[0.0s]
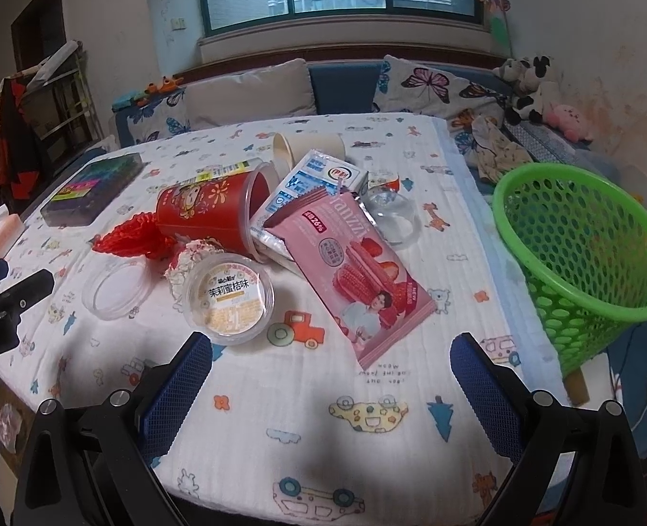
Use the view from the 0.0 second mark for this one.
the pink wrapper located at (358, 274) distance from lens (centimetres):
20.2
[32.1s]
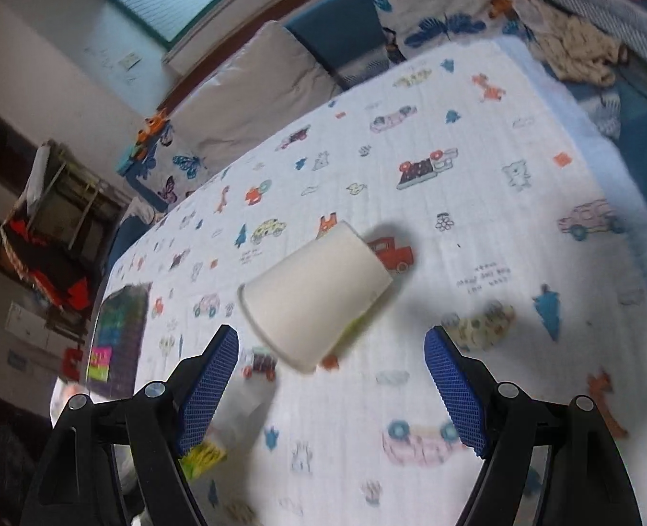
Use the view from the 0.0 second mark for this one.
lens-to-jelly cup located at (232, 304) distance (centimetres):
21.6
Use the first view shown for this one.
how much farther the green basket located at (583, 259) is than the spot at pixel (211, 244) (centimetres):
9.1
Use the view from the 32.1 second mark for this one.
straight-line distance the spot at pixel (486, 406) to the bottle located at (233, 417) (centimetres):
22.7
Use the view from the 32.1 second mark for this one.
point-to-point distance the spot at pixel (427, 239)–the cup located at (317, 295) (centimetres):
9.0
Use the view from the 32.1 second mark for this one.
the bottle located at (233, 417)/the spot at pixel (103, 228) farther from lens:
spot at pixel (103, 228)
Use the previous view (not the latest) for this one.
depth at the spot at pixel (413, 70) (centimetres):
101.0
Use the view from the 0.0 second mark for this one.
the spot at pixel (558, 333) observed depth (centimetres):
23.0
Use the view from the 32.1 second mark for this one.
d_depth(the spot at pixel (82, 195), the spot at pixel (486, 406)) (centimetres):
145.7
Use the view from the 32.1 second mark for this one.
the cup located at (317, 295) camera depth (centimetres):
16.3
